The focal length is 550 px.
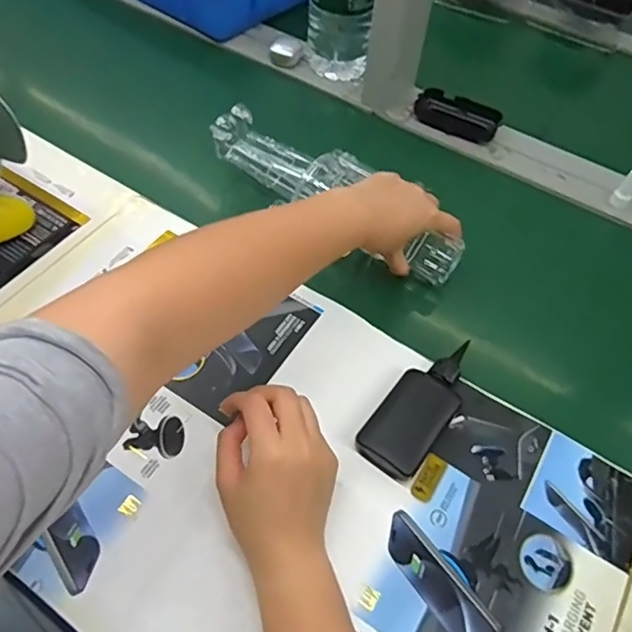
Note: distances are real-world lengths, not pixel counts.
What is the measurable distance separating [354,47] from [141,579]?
2.215ft

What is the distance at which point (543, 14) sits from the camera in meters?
0.896

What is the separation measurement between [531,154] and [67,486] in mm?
649

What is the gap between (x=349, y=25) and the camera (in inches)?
28.87

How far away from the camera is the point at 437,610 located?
0.402 m

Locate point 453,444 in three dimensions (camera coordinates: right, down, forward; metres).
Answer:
(0.119, 0.110, 0.477)

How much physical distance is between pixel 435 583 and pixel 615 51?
85.8 centimetres

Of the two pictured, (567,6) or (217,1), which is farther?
(567,6)

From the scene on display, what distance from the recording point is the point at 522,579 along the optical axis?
1.374ft

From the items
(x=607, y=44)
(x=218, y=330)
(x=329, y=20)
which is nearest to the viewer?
(x=218, y=330)

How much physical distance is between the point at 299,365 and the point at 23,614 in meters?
0.363

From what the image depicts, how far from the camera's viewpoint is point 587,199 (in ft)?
2.260

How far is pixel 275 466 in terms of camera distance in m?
0.364

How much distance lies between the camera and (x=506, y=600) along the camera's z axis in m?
0.410

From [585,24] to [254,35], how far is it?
52.4cm

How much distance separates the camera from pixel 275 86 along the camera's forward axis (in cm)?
85.9

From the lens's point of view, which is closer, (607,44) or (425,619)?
(425,619)

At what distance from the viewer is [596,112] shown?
0.980 meters

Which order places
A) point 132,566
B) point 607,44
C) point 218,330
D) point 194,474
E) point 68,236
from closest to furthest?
point 218,330
point 132,566
point 194,474
point 68,236
point 607,44

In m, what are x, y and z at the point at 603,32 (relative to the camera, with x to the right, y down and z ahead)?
(0.451, -0.445, 0.870)

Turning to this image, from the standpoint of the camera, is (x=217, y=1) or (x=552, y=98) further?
(x=552, y=98)

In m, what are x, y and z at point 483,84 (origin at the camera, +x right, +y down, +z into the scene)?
(0.302, -0.419, 1.002)

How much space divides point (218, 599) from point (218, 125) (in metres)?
0.462
